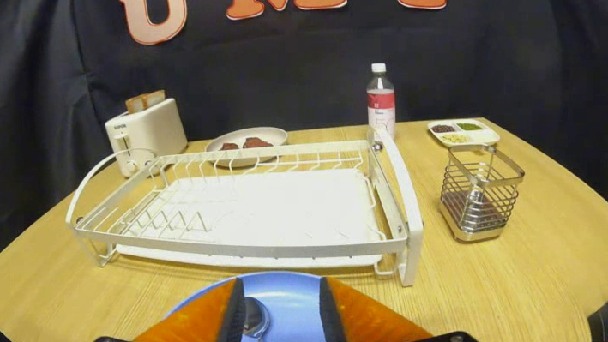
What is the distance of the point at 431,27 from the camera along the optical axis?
61.3cm

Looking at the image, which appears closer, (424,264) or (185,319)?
(185,319)

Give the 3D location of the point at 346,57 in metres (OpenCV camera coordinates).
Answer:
(0.120, -0.344, 0.687)

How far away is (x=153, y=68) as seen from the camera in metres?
0.736

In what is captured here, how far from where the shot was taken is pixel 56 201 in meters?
0.680

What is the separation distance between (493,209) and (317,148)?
0.277 metres

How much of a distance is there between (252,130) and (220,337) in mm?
637

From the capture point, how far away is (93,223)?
277 millimetres

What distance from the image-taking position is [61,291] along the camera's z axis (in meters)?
0.214

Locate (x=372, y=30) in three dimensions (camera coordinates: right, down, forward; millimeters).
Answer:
(190, -422, 640)

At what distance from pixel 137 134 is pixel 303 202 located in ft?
1.242

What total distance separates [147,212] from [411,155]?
1.527 feet

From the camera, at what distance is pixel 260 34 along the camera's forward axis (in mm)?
669

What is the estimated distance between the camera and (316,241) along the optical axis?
30.2 cm

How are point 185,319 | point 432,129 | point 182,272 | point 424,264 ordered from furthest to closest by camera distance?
point 432,129
point 182,272
point 424,264
point 185,319

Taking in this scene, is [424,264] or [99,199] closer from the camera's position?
[424,264]

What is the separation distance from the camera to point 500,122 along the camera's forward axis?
71.3 centimetres
